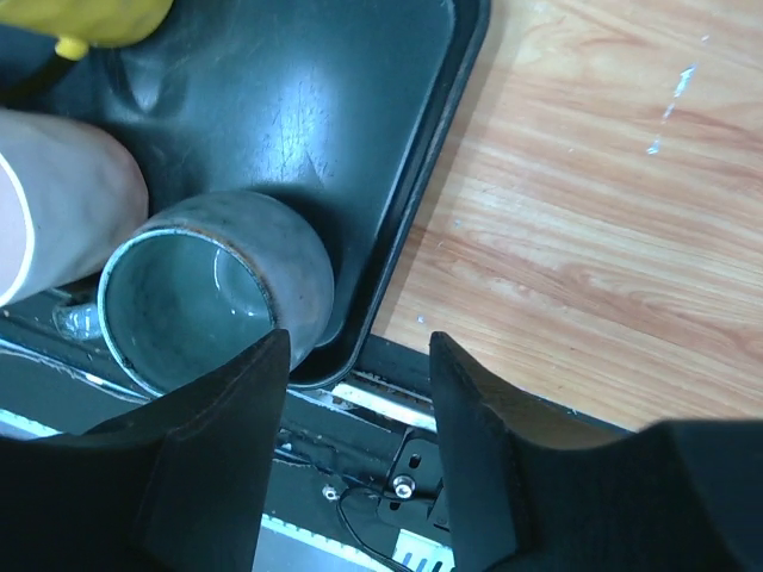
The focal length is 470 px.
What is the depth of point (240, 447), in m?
0.093
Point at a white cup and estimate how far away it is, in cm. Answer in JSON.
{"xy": [73, 185], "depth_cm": 20.5}
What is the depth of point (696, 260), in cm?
23.7
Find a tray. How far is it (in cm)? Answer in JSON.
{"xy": [316, 104], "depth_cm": 24.0}
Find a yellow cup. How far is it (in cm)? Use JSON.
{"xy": [84, 24], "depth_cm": 20.3}
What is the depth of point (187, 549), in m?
0.072
